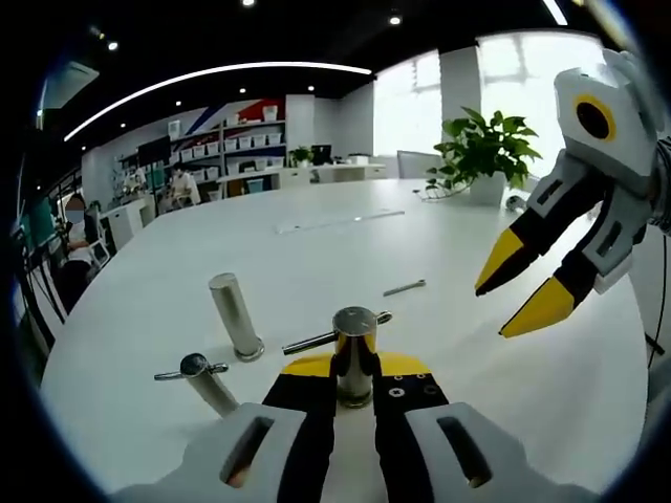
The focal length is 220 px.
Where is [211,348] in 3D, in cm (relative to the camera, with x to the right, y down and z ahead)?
(-11.4, 7.6, 14.6)

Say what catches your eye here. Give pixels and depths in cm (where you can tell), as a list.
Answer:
- cotter pin (323, 339)
- upright metal pin (355, 346): 9.2 cm
- plain metal pin (234, 315): 12.7 cm

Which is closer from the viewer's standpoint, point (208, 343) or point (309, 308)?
point (208, 343)

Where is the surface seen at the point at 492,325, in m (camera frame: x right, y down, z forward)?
(0.130, 0.063, 0.166)

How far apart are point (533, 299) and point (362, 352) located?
3.83 inches

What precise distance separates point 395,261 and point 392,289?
0.234 feet

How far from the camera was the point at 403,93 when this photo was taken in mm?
2932

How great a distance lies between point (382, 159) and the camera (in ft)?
12.30

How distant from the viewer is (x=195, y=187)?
3035mm

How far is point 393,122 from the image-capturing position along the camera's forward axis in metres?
3.33

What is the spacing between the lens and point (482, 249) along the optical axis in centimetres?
31.7

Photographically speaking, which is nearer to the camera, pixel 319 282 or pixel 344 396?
pixel 344 396

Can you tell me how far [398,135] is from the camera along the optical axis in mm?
3315

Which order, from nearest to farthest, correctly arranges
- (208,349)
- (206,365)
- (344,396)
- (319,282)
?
(206,365), (344,396), (208,349), (319,282)

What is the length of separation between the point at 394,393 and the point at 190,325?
0.646 ft

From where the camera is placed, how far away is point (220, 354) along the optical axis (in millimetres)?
142

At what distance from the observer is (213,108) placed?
11.719 ft

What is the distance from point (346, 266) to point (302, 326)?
11.2 cm
